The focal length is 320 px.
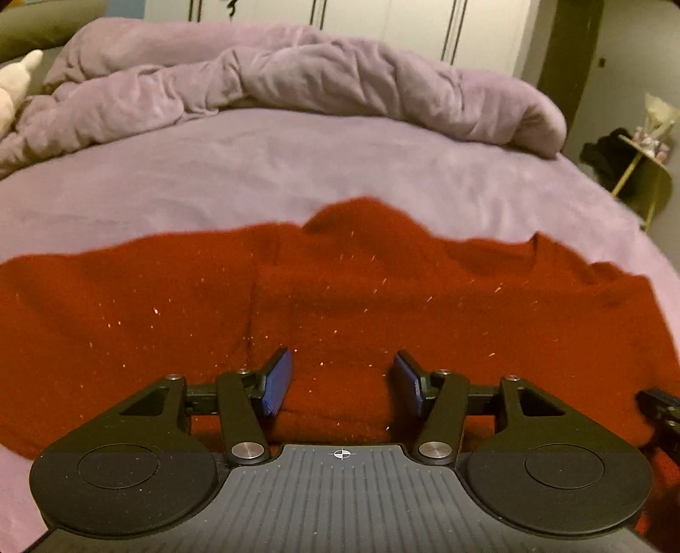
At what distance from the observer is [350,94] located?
60.1 cm

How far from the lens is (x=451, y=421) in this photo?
0.073 m

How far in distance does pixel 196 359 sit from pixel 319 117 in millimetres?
577

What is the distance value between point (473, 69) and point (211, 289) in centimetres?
83.8

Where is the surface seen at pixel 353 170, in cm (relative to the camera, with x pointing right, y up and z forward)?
(1.5, 14.3, 39.3)

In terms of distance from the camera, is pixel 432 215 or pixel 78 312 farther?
pixel 432 215

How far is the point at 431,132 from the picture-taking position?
615 mm

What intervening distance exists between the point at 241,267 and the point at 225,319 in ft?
0.144

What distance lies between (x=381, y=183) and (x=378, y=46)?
469mm

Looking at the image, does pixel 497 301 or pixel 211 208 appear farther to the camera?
pixel 211 208

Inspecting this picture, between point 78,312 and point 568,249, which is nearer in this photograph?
point 78,312

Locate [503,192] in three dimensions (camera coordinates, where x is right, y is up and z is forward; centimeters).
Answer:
(24.3, 13.4, 42.3)

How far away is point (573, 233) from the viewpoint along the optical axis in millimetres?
369

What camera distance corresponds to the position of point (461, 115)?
23.67 inches

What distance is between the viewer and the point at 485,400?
0.305 feet

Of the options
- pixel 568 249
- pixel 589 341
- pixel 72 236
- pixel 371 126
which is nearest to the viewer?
pixel 589 341

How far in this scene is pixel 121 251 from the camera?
20.0 centimetres

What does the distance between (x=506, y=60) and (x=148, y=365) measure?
2150 mm

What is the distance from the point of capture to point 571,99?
2.025 metres

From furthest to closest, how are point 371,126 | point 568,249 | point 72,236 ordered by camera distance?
point 371,126
point 568,249
point 72,236

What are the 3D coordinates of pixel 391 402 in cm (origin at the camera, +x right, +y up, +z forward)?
(2.3, -5.7, 14.3)

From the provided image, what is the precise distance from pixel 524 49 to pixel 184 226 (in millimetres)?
2121

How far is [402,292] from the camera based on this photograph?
203 mm
